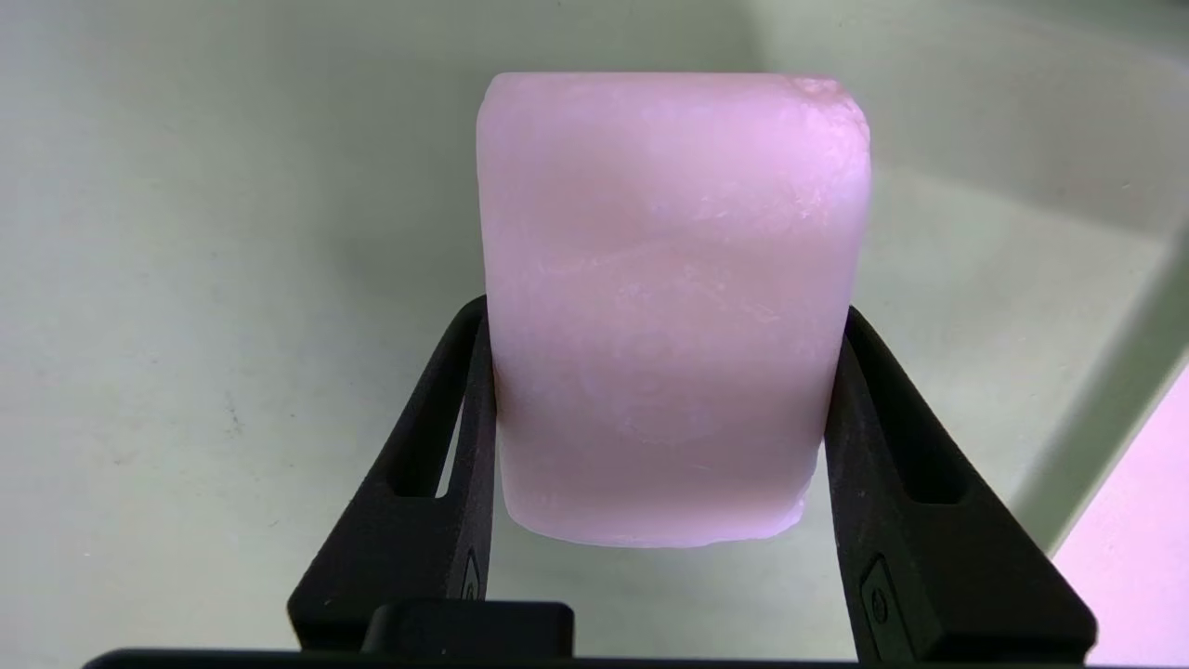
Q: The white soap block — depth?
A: 3.6 inches
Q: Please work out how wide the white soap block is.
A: 2.4 inches
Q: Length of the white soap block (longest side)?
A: 3.4 inches
